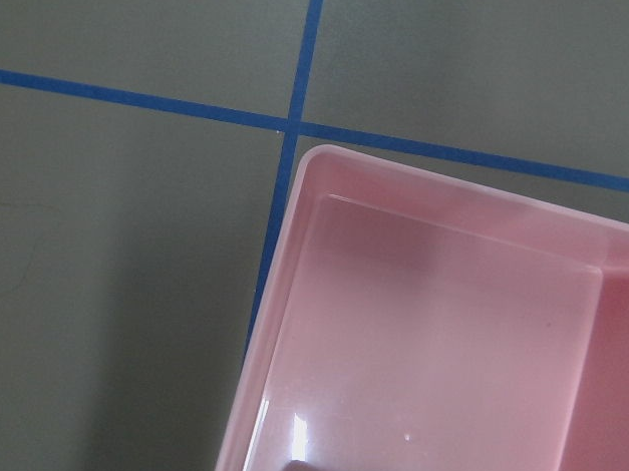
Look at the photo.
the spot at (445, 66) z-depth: 13.8in
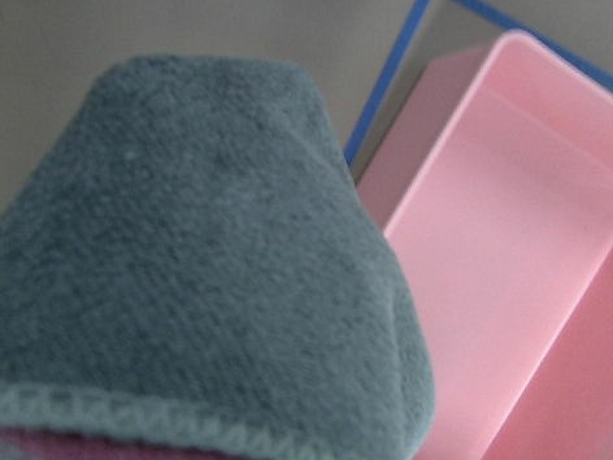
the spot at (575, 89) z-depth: 14.6in
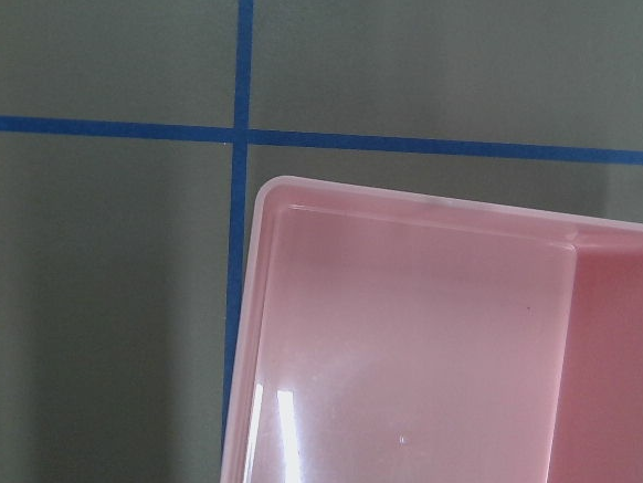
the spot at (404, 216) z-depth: 14.1in
